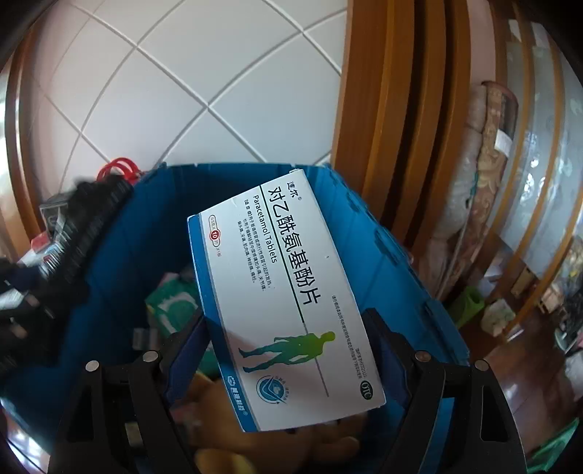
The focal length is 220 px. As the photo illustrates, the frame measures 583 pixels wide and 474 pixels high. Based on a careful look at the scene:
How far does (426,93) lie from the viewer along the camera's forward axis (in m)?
0.490

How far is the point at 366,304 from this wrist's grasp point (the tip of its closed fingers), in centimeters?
16.5

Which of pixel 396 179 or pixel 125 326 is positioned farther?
pixel 396 179

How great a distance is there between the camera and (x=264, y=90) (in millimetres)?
604

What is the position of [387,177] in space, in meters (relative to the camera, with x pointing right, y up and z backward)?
(0.333, 0.237, -0.667)

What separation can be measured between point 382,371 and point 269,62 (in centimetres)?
81.2

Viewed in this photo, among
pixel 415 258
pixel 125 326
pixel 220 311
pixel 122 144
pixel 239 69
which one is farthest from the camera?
pixel 415 258

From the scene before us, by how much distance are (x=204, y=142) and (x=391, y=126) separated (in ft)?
2.037

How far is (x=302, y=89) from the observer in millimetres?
612

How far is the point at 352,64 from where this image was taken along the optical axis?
477 millimetres

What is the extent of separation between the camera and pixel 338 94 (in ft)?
2.057

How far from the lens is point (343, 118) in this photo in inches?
22.96

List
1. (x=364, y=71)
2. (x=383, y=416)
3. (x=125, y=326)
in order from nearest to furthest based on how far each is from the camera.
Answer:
(x=383, y=416), (x=125, y=326), (x=364, y=71)

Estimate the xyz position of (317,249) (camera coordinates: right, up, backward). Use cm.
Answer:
(1.3, 0.0, -9.6)

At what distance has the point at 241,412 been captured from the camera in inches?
3.15

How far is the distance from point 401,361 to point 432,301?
0.405ft

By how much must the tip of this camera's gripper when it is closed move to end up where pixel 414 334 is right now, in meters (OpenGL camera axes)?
(0.110, -0.039, -0.036)

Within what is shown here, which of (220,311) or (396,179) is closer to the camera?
(220,311)

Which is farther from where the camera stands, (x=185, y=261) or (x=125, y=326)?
(x=185, y=261)

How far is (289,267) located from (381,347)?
52 mm

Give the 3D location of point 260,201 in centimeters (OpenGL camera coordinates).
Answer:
(-1.3, 2.3, -10.8)

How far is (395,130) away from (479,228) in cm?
65.7

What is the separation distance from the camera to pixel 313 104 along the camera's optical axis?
2.120ft

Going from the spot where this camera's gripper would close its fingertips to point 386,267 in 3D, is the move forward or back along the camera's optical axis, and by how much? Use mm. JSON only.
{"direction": "forward", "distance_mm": 98}

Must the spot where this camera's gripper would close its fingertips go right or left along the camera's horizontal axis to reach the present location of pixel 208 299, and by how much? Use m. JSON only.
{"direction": "left", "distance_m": 0.039}

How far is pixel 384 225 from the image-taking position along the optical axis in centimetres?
80.7

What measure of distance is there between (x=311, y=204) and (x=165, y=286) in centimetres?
26.6
